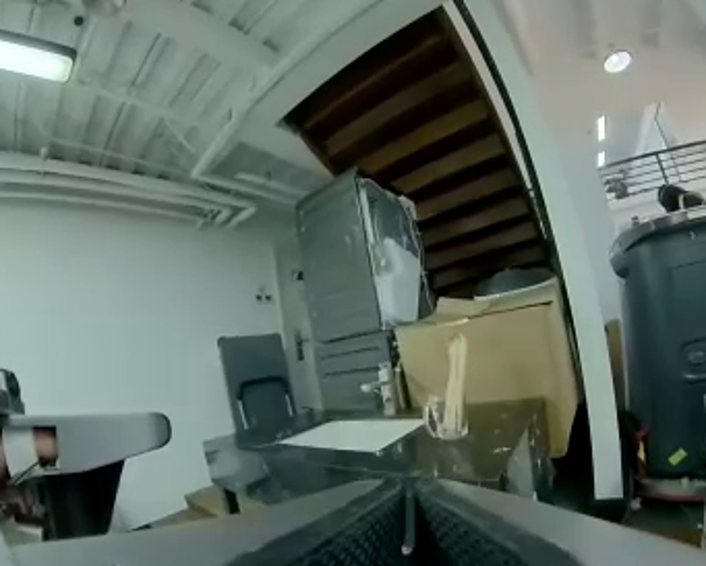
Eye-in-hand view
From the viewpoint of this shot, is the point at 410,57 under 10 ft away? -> yes
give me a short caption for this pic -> Cluttered workspace beneath a staircase
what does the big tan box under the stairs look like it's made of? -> It looks like it's made of cardboard.
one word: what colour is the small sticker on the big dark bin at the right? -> Yellow
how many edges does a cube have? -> A cube has 12 edges.
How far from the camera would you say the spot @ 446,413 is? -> 2.0 ft
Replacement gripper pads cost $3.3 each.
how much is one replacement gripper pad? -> $3.3 each
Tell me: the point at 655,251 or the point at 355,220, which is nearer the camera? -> the point at 655,251
